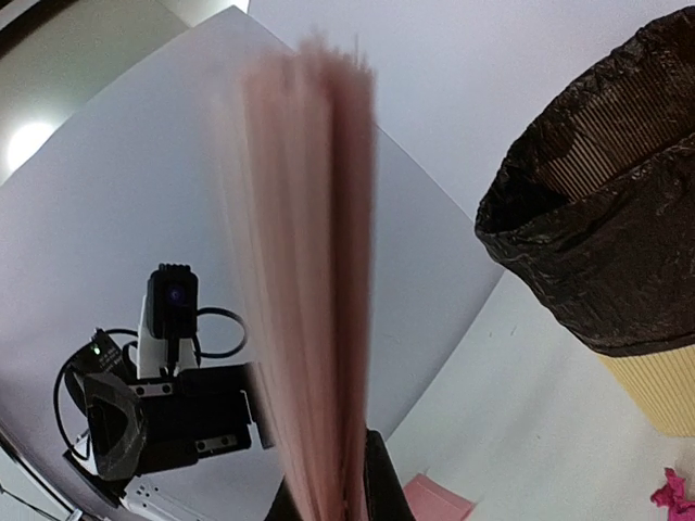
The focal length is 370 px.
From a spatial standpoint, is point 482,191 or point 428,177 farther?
point 428,177

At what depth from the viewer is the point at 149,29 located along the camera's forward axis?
1.261 meters

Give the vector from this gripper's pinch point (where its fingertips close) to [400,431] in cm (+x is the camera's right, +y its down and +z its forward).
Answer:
(12.0, 28.5, 58.8)

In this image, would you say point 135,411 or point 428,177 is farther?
point 428,177

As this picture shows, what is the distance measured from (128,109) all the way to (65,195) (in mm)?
231

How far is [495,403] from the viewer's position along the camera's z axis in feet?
1.721

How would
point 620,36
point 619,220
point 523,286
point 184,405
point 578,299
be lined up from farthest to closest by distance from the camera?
point 523,286 > point 620,36 > point 184,405 > point 578,299 > point 619,220

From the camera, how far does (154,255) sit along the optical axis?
25.44 inches

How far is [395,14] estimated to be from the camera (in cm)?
57.1

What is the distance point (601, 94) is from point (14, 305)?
97.7 centimetres

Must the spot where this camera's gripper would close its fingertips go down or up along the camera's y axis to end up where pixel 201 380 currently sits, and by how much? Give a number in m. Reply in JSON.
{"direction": "down", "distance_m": 0.033}

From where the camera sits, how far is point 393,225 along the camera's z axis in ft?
2.654

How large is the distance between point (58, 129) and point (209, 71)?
372 millimetres

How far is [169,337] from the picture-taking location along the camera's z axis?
251mm

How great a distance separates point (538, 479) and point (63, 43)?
2.045m

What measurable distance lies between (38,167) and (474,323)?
101.3 centimetres

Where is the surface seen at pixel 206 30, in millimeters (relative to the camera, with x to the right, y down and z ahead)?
(-330, -572, 767)

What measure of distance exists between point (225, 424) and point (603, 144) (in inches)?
17.39

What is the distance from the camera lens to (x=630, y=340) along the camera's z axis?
0.193 m

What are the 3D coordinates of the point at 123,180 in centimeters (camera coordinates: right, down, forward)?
(-43.3, -16.1, 65.1)

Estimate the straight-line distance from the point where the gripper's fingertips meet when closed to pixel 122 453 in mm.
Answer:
145

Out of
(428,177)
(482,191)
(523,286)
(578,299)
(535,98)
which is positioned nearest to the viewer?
(578,299)

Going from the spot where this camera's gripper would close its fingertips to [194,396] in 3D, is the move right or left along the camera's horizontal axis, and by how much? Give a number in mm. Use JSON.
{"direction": "left", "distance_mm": 103}

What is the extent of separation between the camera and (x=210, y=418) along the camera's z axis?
24.3 cm

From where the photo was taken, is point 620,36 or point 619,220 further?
point 620,36

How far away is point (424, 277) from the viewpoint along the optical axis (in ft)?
2.638

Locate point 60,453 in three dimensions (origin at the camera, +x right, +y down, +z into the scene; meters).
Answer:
(-0.542, 0.373, 0.516)
